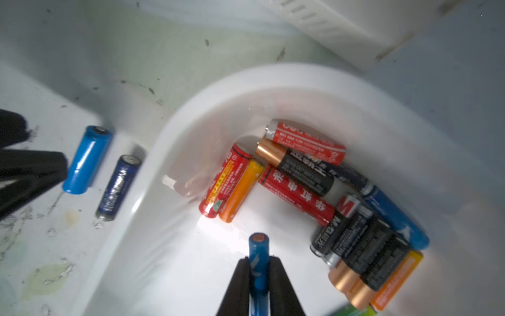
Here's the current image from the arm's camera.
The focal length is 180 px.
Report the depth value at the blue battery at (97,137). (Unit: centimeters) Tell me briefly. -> Depth: 11.7 centimetres.
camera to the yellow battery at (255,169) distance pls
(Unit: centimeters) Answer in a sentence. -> The camera is 10.7 centimetres from the yellow battery at (255,169).
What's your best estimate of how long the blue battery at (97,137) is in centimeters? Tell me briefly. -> 5.0 centimetres, roughly.
